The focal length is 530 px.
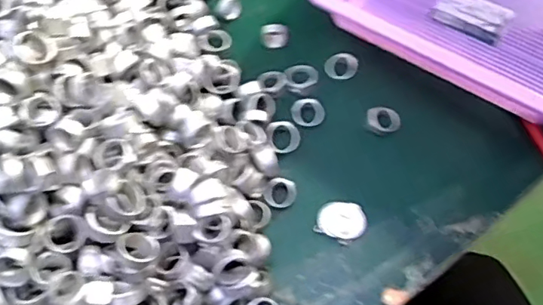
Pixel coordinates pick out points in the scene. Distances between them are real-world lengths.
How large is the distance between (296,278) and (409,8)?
0.928 ft

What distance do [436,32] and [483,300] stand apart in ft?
1.400

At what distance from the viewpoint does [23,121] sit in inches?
14.64

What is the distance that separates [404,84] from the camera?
0.489m

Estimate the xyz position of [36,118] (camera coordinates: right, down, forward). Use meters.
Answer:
(-0.168, -0.024, 0.379)

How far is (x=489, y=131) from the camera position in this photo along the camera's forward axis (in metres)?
0.468

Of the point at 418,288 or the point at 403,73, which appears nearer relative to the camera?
the point at 418,288

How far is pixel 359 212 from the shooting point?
438mm

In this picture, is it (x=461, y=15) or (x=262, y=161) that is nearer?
(x=262, y=161)

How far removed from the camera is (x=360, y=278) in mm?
423

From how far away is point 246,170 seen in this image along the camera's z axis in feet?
1.428

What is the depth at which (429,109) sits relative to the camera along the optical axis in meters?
0.479

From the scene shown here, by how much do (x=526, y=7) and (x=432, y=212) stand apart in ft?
0.704

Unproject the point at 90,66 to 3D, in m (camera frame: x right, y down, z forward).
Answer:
(-0.142, -0.068, 0.416)

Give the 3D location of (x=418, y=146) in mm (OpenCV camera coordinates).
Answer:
(131, -5, 469)

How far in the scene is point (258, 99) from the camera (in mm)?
475

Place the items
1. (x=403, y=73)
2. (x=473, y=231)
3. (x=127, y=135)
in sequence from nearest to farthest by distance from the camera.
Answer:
(x=127, y=135) → (x=473, y=231) → (x=403, y=73)

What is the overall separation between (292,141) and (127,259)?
0.178 m

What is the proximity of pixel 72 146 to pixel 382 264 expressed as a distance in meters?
0.254

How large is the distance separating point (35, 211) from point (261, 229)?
0.171m

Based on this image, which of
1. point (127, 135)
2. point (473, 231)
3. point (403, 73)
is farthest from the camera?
point (403, 73)

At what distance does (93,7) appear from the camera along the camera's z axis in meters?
0.453
